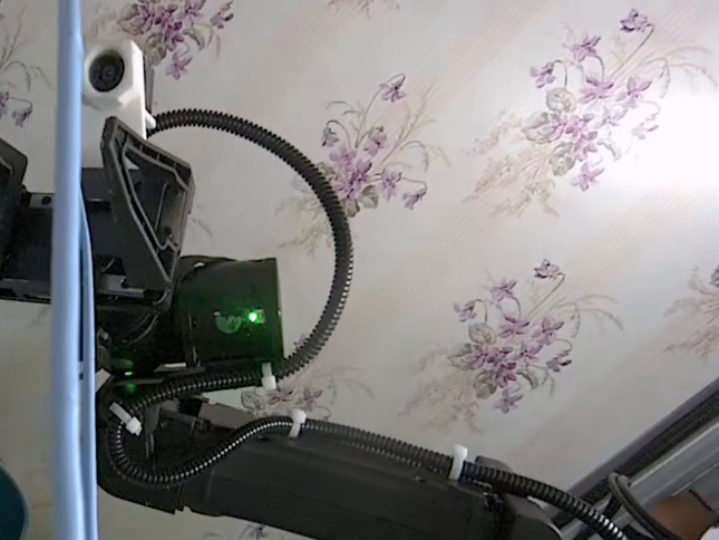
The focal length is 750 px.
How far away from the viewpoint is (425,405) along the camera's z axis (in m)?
0.840

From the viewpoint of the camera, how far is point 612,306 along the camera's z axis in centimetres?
84.9

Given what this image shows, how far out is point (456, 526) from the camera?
48.8cm

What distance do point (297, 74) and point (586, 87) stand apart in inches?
9.99

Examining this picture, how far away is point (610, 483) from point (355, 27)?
0.457 m

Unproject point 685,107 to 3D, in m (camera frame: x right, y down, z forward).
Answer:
(0.261, -0.129, 0.824)

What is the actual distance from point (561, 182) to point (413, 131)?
142mm

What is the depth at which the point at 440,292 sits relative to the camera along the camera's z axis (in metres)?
0.822

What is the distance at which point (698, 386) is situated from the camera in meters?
0.874

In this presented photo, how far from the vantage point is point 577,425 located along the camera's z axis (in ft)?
2.843

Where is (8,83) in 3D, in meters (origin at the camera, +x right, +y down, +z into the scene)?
(-0.344, -0.182, 0.705)

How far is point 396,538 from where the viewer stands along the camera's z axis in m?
0.488

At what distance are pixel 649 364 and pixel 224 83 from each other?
1.577 feet

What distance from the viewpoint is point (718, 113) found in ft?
2.718

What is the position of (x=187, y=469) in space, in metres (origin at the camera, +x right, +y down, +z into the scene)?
(-0.102, 0.113, 0.449)

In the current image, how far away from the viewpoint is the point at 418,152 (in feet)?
2.602

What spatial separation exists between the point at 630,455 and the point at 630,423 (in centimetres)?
3.0

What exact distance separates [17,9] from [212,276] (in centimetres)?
42.4
